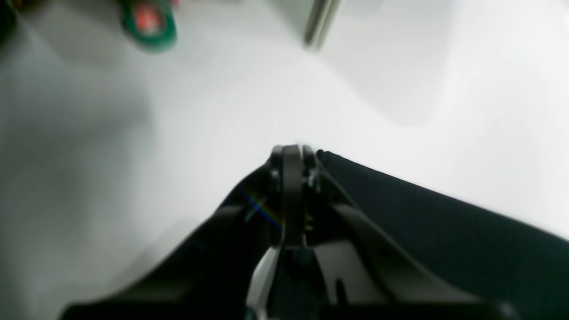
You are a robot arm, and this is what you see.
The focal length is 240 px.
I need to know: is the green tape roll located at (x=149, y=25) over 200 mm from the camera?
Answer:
Yes
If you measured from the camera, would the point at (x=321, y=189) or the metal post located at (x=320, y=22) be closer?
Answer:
The point at (x=321, y=189)
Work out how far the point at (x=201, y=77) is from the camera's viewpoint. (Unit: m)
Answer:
Approximately 0.29 m
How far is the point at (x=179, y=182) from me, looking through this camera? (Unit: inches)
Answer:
Approximately 9 in
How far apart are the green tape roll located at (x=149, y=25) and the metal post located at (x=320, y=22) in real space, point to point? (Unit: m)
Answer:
Approximately 0.20 m
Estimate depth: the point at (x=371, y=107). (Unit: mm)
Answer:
Approximately 305 mm
